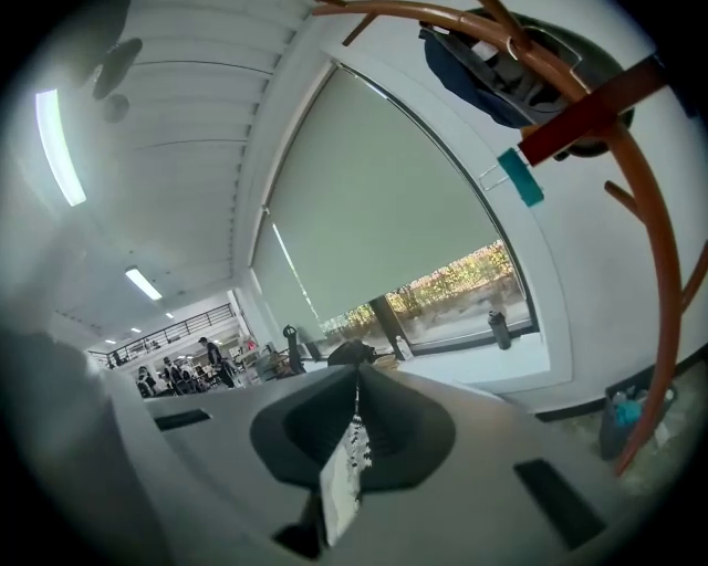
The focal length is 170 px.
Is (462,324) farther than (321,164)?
No

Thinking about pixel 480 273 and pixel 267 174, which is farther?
pixel 267 174

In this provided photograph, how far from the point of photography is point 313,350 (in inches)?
91.74

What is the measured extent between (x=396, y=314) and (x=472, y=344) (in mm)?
549

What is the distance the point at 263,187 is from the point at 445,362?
235.3cm

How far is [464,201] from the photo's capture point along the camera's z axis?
0.62 m

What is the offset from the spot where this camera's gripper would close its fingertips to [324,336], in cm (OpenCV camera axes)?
(-35.1, 51.9, 164.6)

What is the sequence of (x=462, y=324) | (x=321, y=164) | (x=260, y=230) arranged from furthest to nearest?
(x=260, y=230) → (x=321, y=164) → (x=462, y=324)

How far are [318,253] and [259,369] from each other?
88.20 inches

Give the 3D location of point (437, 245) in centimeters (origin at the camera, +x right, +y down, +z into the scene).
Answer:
(38.7, -18.4, 75.9)

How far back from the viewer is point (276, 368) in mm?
2159

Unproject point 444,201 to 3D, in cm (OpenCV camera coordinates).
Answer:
(39.7, -37.8, 67.7)

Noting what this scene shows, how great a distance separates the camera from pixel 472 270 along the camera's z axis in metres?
0.80

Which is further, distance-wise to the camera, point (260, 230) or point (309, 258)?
point (260, 230)

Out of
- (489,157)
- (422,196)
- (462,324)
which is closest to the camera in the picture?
(489,157)

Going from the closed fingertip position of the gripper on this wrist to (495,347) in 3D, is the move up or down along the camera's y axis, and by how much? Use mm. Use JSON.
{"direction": "down", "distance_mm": 291}

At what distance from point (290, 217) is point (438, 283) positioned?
4.785 feet

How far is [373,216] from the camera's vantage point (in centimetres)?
94.3

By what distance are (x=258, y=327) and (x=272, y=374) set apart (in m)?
1.52

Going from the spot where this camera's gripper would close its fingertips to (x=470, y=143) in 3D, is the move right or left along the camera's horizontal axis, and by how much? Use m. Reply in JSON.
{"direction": "right", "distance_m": 0.385}

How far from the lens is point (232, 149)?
121.8 centimetres

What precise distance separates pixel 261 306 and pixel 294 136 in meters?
2.79

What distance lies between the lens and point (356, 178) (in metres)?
0.93

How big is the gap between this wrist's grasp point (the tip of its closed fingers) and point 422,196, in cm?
85.1

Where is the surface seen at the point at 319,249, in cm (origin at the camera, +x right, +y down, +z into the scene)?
(-32.3, -29.1, 137.0)

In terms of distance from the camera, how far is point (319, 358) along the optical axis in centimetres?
231.8

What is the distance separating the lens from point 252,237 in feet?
7.50
